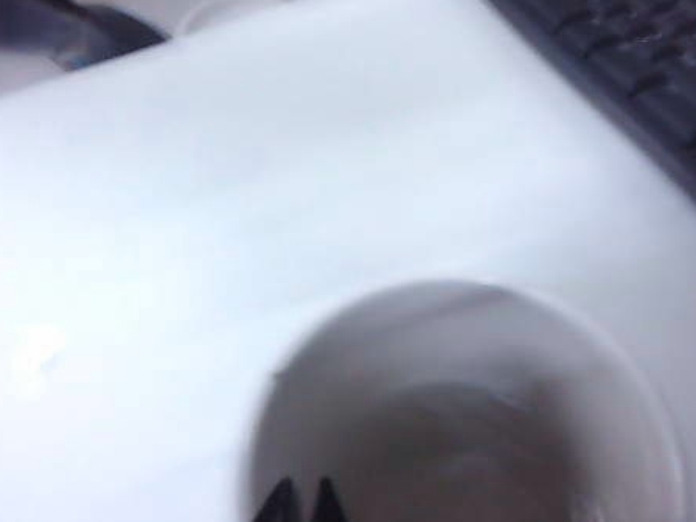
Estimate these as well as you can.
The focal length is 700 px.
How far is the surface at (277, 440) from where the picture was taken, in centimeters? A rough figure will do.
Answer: roughly 16 centimeters
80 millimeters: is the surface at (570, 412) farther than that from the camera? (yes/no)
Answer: yes
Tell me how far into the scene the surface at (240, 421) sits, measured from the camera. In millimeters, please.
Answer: roughly 278 millimeters
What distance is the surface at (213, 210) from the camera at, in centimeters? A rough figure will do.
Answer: roughly 34 centimeters
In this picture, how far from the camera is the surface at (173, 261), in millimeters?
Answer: roughly 326 millimeters
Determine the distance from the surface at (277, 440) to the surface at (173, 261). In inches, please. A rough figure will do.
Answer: roughly 7 inches
